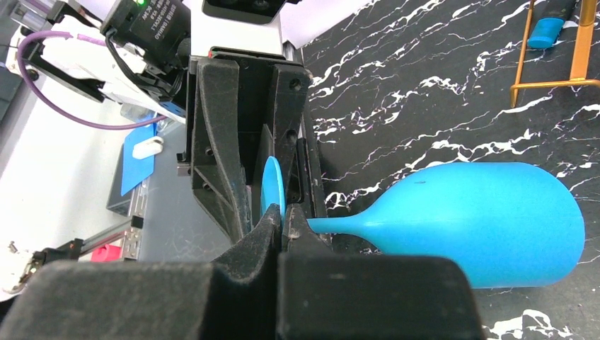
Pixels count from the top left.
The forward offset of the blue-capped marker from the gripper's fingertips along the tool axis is 275 millimeters.
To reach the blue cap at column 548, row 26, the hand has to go right.
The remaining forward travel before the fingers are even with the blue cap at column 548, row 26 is 286 millimeters.
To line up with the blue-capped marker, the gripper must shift right.
